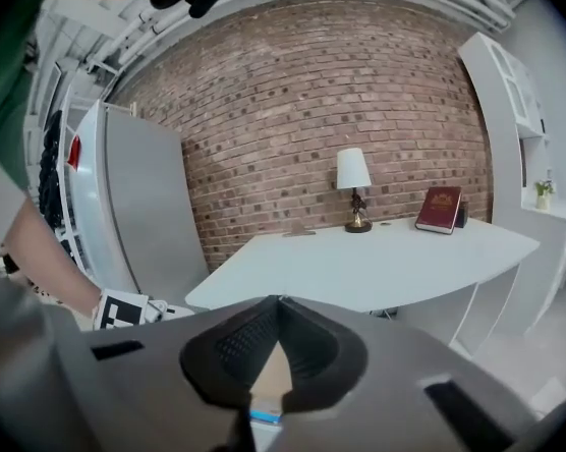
Does pixel 370,267 sit beyond the 200 millimetres mark from the camera?
yep

Locate a desk with one point.
378,266

